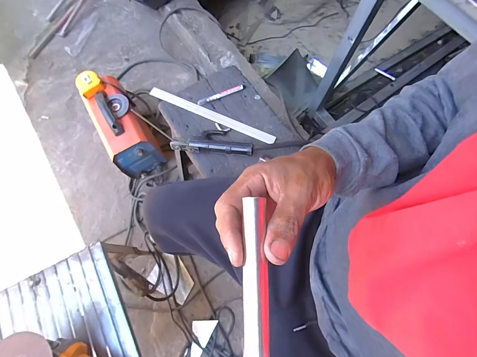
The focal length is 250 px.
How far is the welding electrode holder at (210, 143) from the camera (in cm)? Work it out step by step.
Opposite edges: (171, 140), (253, 146)
Physical span parallel to the image plane ≈ 19.9 cm
Span in pixels = sqrt((253 - 171)^2 + (146 - 140)^2) = 82 px
Distance from the camera = focal length * physical span / span in pixels = 250 * 19.9 / 82 = 60.7 cm
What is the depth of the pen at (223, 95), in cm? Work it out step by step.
Opposite edges: (197, 104), (245, 86)
Physical span parallel to the image plane ≈ 13.5 cm
Span in pixels = sqrt((245 - 197)^2 + (104 - 86)^2) = 51 px
Distance from the camera = focal length * physical span / span in pixels = 250 * 13.5 / 51 = 66.2 cm
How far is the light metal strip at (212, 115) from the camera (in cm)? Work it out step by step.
Opposite edges: (151, 90), (274, 141)
Physical span parallel to the image plane ≈ 34.6 cm
Span in pixels = sqrt((274 - 151)^2 + (141 - 90)^2) = 133 px
Distance from the camera = focal length * physical span / span in pixels = 250 * 34.6 / 133 = 65.0 cm
